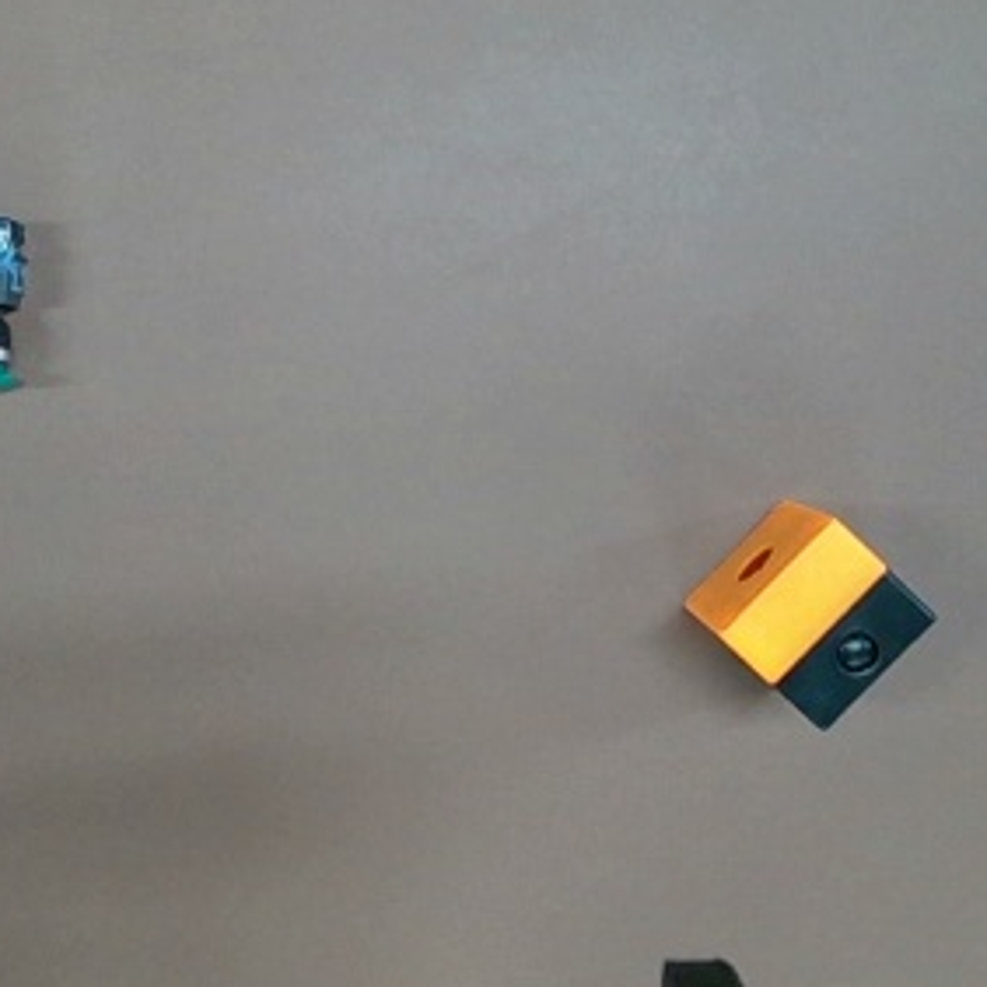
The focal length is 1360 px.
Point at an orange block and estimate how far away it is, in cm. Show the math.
Position in the image: (803, 568)
Endpoints: (729, 644), (845, 527)
Size in the image = sqrt((845 - 729)^2 + (644 - 527)^2) = 165 px
Real size: about 7.1 cm
Depth = focal length * real size / size in the image = 1360 * 7.1 / 165 = 58.5 cm
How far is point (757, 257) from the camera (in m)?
0.646
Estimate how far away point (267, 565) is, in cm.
66.6
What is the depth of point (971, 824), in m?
0.677
